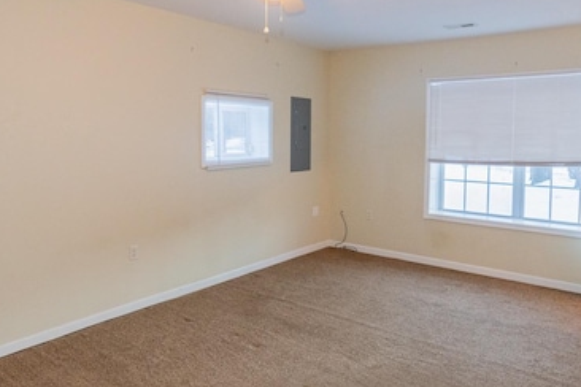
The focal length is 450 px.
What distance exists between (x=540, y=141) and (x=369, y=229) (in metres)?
2.18

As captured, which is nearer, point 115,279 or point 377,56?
point 115,279

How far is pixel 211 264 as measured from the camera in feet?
14.8

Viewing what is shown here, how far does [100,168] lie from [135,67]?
33.6 inches

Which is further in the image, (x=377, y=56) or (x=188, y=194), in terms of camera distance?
(x=377, y=56)

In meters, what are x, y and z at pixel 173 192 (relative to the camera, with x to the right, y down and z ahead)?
(-1.00, -0.02, 4.11)

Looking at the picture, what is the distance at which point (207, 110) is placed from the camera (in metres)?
4.26

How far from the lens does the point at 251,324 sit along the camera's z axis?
142 inches

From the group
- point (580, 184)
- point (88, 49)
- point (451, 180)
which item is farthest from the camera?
point (451, 180)

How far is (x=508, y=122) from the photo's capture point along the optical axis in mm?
4316

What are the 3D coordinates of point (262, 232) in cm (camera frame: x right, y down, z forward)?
(-28, 40, 498)

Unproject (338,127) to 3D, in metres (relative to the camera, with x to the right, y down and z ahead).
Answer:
(0.62, -0.83, 5.59)

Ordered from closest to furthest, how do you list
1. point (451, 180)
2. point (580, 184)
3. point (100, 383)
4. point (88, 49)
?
point (100, 383) → point (88, 49) → point (580, 184) → point (451, 180)

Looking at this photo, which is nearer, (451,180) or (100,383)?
(100,383)

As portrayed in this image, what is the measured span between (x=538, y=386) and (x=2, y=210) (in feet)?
11.5

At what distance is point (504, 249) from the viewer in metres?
4.49

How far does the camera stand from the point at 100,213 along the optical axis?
3647 mm

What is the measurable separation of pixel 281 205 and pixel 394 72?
1990mm

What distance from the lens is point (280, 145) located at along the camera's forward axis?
5.07 m

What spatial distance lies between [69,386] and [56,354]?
1.56 feet

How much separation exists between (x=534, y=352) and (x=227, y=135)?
3164mm

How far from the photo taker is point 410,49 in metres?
4.89

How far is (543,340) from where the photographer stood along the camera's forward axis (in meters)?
3.18
